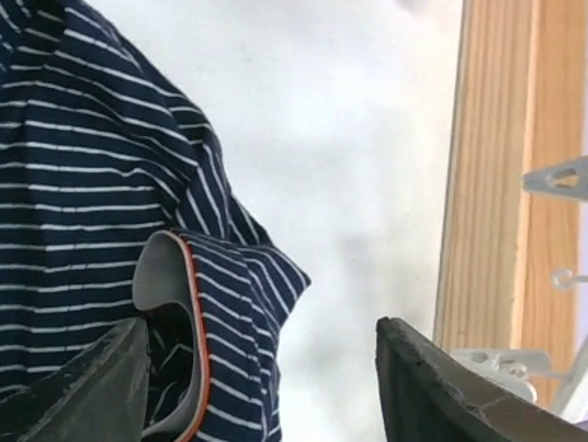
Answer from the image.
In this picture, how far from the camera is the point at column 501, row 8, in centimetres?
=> 52.0 centimetres
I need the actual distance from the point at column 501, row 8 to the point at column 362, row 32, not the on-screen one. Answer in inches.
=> 7.6 inches
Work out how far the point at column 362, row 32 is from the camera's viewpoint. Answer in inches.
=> 14.9 inches
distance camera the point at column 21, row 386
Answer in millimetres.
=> 187 millimetres
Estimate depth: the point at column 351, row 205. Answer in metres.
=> 0.362 metres
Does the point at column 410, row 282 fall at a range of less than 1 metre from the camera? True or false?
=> true
